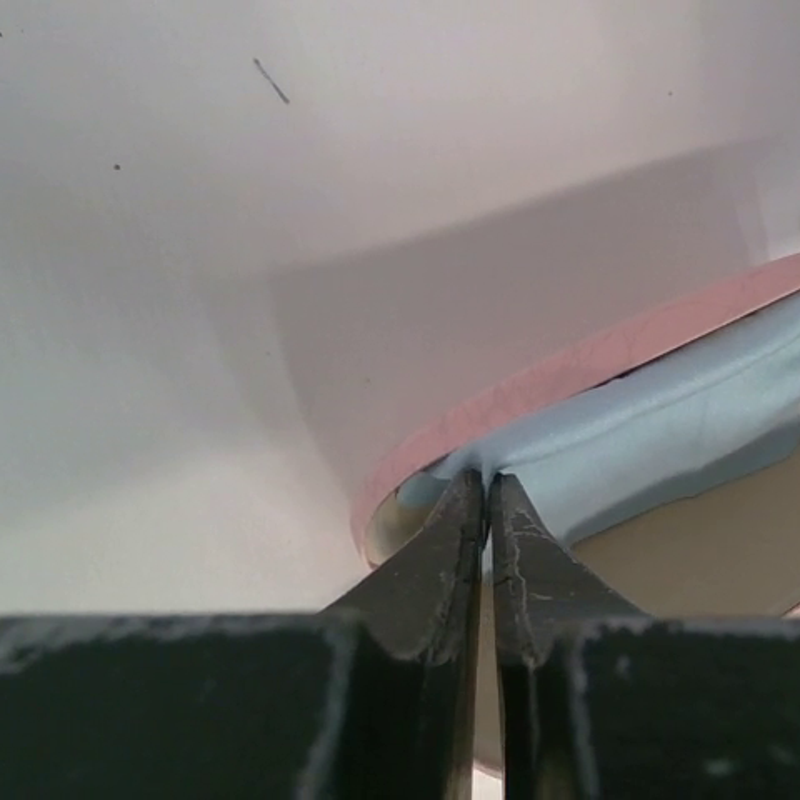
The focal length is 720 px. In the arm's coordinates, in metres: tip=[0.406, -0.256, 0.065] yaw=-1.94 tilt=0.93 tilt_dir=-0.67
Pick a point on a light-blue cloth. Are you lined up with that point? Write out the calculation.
Light-blue cloth: pixel (664, 434)
Spot straight below the gripper: (415, 467)
Error right in the picture ≈ 0.065 m
Error up in the picture ≈ 0.009 m
Picture right, in the arm's axes = (cos(yaw), sin(yaw)) = (cos(-1.94), sin(-1.94)) = (-0.361, -0.933)
Picture up, in the arm's axes = (-sin(yaw), cos(yaw)) = (0.933, -0.361)
Move = error right × picture right + error up × picture up = 0.065 × (-0.361, -0.933) + 0.009 × (0.933, -0.361) = (-0.015, -0.064) m
New position = tip + move = (0.406, -0.256) + (-0.015, -0.064) = (0.391, -0.320) m
Distance to move = √((-0.015)² + (-0.064)²) = 0.066 m
Lined up (within 0.02 m)? 0.066 ≥ 0.02, so no
